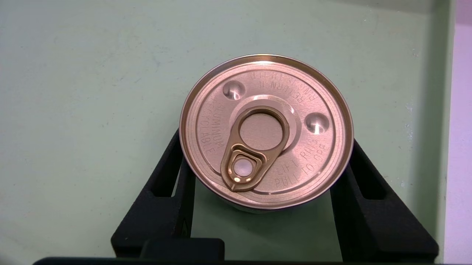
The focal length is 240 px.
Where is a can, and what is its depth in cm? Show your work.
Location: (266, 131)
Opposite edges: (180, 142), (351, 121)
Span in the image = √((351 − 180)² + (142 − 121)²) = 172 px
Real span ≈ 6.6 cm
Depth = focal length × real span / span in the image = 240 × 6.6 / 172 = 9.2 cm
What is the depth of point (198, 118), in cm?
9.7
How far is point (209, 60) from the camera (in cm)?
15.7
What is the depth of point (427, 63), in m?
0.137
